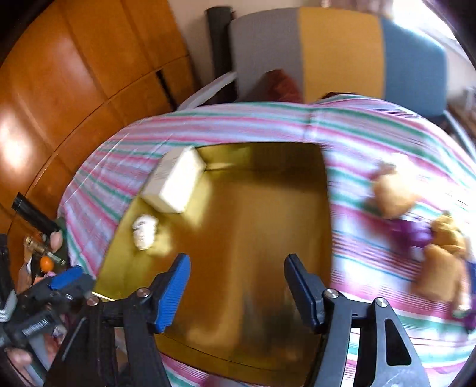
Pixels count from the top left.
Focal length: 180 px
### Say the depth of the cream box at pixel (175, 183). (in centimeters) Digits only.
25.6

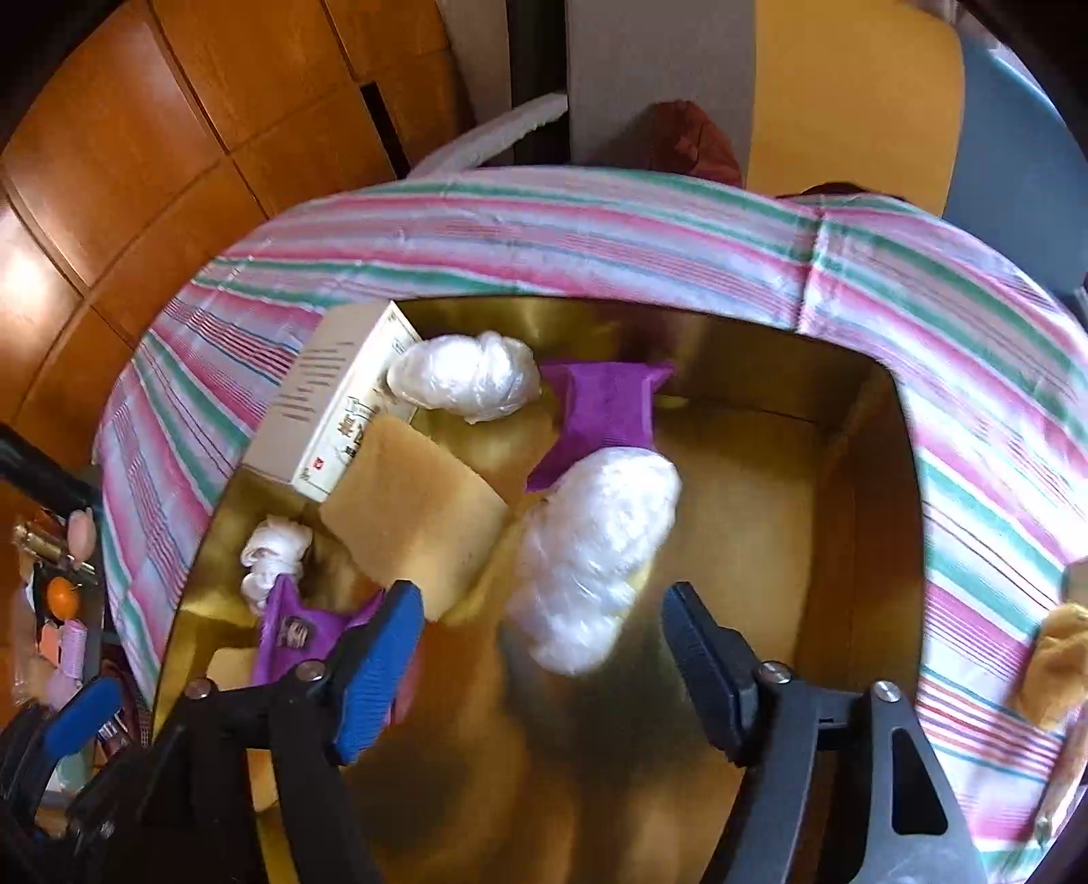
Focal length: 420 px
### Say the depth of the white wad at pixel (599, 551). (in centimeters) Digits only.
11.8

